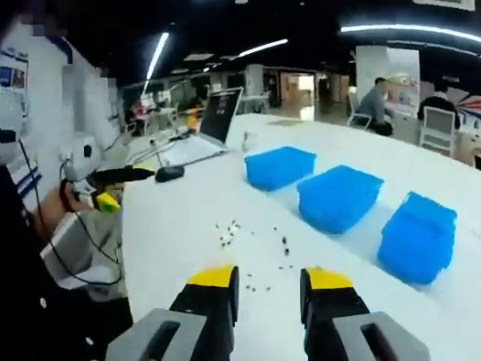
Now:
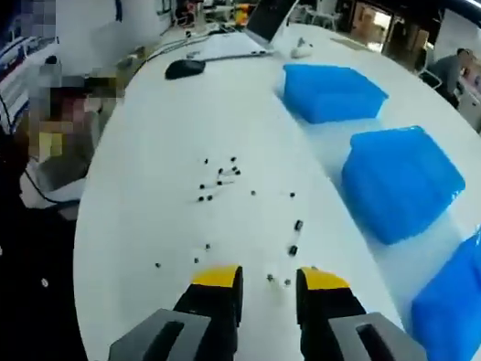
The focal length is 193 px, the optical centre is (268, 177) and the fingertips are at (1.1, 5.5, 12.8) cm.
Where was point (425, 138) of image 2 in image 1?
[347, 170]
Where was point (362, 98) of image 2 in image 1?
[300, 163]
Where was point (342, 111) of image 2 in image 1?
[290, 176]
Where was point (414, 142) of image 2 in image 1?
[340, 174]
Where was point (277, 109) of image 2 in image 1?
[247, 188]
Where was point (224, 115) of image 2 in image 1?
[214, 200]
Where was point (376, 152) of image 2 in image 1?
[314, 189]
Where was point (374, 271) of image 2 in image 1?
[342, 249]
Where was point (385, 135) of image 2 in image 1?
[319, 178]
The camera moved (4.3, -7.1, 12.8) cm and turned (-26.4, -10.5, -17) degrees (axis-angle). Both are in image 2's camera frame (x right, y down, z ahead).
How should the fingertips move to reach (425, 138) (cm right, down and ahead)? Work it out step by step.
In image 1: (347, 170)
Lens distortion: too large to triangulate
Depth by eye ~ 21.3 cm
Right of the camera ~ 23.4 cm
Down from the camera ~ -5.8 cm
Offset = (right, down, depth) - fingertips = (23.4, -5.8, 21.3) - (1.1, 5.5, 12.8) = (22.3, -11.3, 8.5) cm
Between the fingers? no
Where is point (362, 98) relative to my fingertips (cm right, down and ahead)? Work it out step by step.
In image 1: (300, 163)
Lens distortion: too large to triangulate
Depth by eye ~ 26.6 cm
Right of the camera ~ 15.1 cm
Down from the camera ~ -12.7 cm
Offset = (right, down, depth) - fingertips = (15.1, -12.7, 26.6) - (1.1, 5.5, 12.8) = (14.0, -18.2, 13.8) cm
Between the fingers? no
